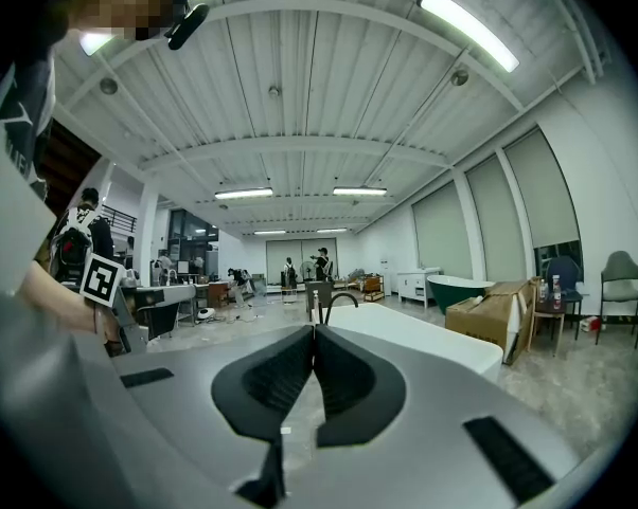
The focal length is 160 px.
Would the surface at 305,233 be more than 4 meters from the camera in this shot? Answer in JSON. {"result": true}
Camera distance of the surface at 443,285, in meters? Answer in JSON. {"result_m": 2.289}
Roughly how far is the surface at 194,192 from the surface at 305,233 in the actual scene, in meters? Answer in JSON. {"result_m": 3.673}
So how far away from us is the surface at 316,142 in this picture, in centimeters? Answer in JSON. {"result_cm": 197.7}
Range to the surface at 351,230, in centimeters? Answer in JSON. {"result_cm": 574.2}
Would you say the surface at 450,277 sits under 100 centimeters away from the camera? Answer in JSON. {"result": false}
